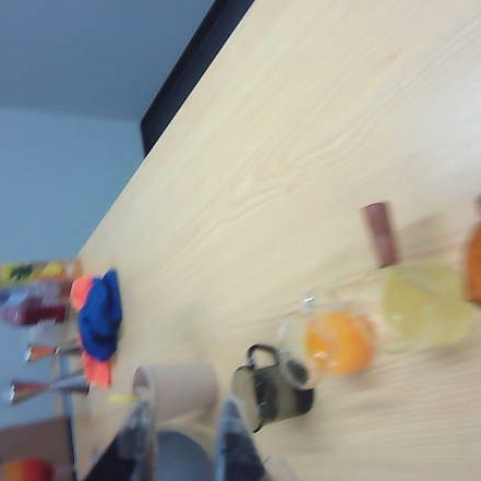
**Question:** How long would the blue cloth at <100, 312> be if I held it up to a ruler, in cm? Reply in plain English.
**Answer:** The estimate for the length of the blue cloth at <100, 312> is 16 centimetres.

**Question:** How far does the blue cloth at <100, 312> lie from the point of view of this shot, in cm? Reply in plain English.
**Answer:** The blue cloth at <100, 312> appears at a camera distance of 95 centimetres.

